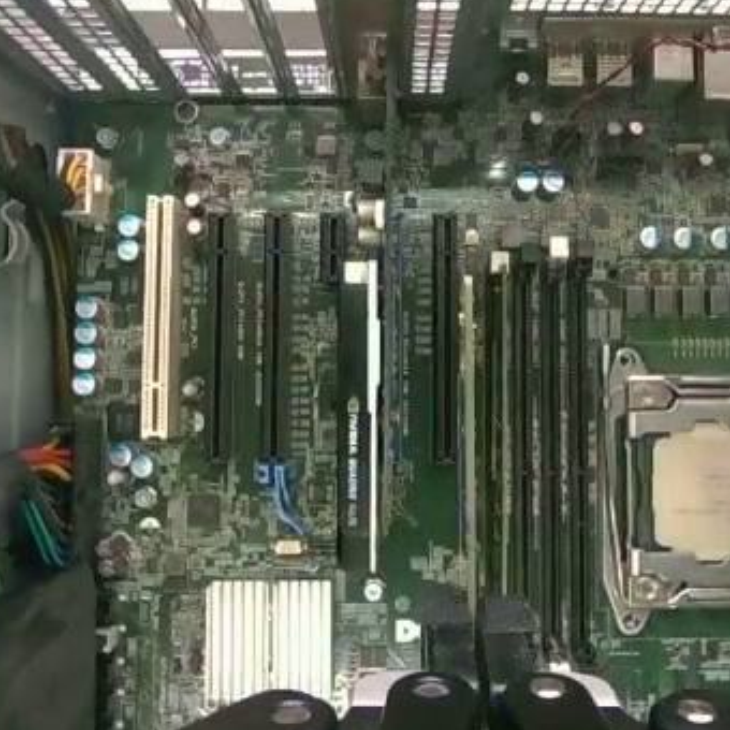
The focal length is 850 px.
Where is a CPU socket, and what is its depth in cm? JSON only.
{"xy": [709, 524], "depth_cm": 30.3}
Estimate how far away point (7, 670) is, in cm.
21.9
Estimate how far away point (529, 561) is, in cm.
30.5
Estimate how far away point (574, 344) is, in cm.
31.0
